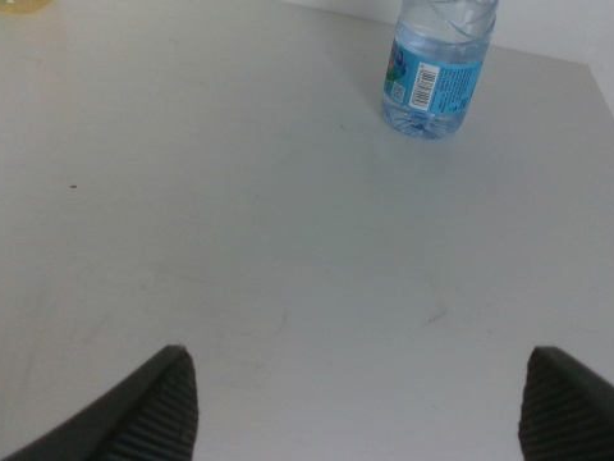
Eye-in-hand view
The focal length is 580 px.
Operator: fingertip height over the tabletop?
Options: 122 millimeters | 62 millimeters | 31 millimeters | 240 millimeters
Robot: 122 millimeters
